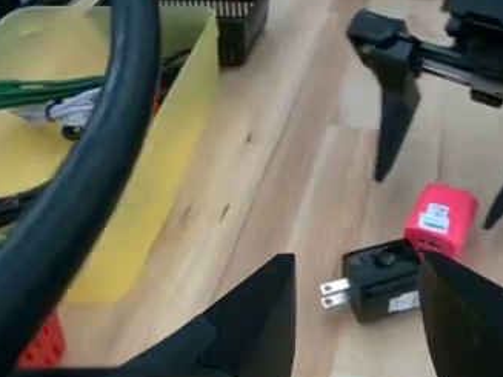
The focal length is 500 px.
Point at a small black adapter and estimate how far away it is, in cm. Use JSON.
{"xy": [377, 283], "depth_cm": 25.6}
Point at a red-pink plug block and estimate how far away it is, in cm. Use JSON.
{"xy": [442, 217], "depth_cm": 28.4}
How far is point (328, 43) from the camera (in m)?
0.497
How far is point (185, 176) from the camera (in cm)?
36.7
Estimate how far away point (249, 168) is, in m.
0.370
